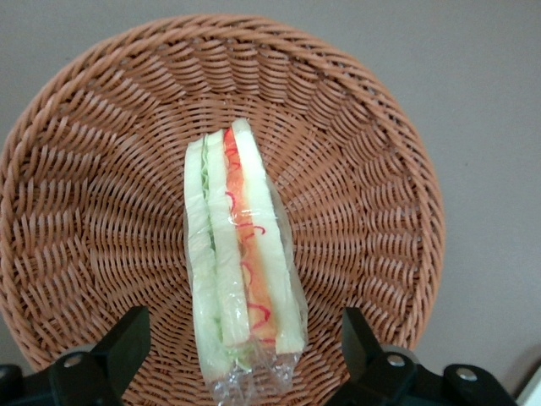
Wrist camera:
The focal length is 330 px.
farther target (the spot at pixel (269, 90), the spot at pixel (69, 376)): spot at pixel (269, 90)
estimated depth of the spot at pixel (47, 245) (inches): 9.0
camera range to the spot at pixel (43, 211) (inches): 8.7
